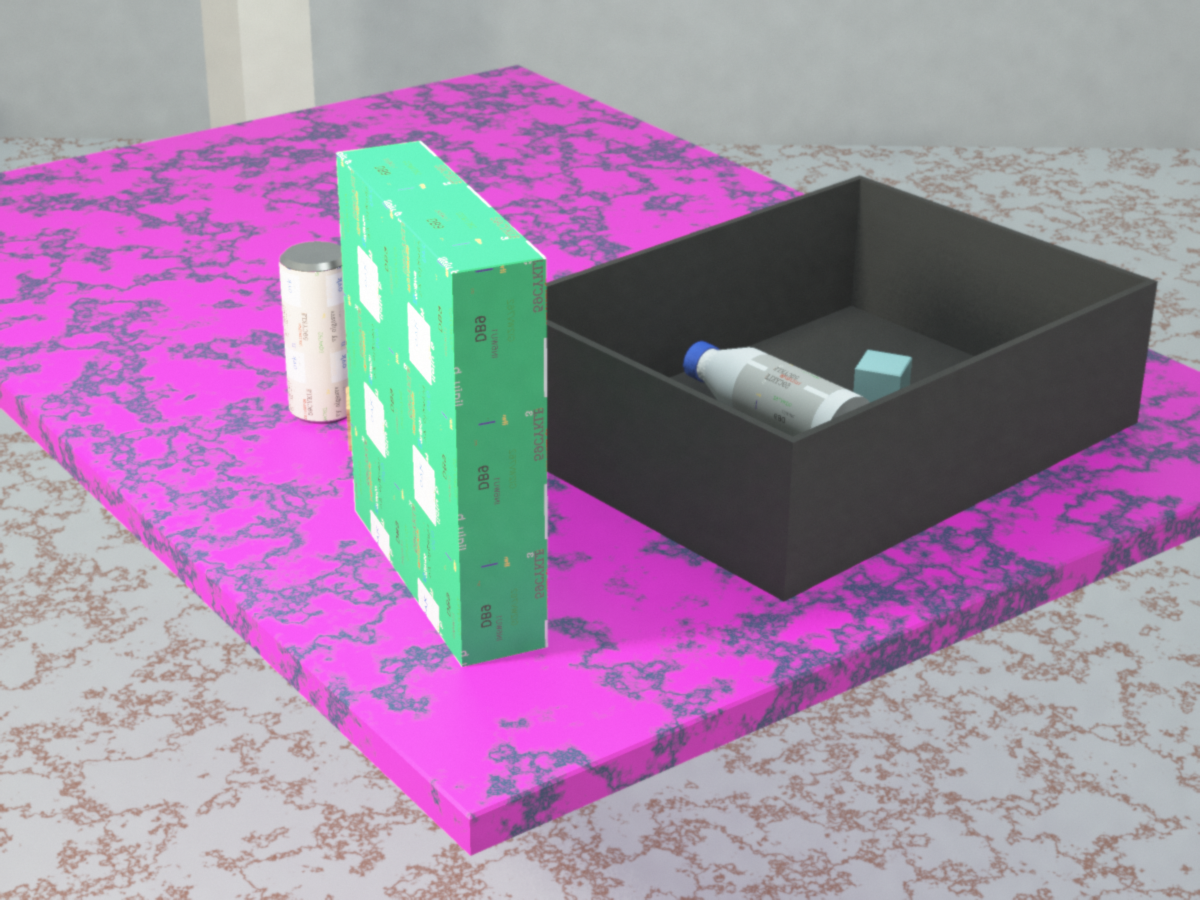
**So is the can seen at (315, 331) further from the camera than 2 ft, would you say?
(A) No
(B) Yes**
B

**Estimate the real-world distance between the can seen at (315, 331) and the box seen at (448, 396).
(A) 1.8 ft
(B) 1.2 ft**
B

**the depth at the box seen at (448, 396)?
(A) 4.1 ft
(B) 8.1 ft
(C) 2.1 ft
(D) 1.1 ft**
A

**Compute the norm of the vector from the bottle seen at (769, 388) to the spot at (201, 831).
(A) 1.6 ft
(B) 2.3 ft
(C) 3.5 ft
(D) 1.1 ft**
C

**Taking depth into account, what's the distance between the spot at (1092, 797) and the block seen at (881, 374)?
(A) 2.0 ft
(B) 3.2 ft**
B

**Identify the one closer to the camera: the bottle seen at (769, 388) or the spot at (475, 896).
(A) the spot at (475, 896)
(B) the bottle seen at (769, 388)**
B

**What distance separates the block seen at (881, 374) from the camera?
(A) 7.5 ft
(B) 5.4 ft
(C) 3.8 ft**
B

